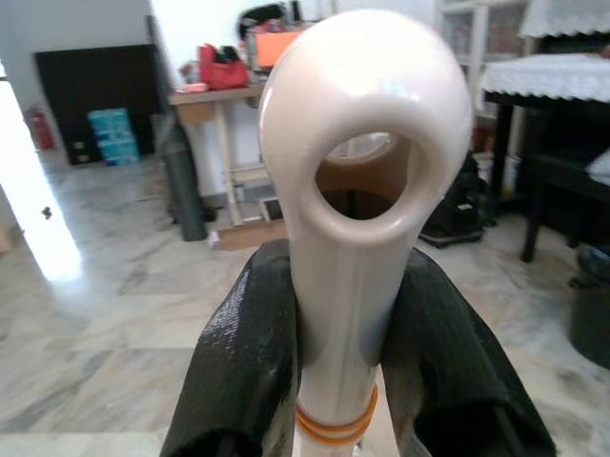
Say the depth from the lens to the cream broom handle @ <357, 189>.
about 0.07 metres
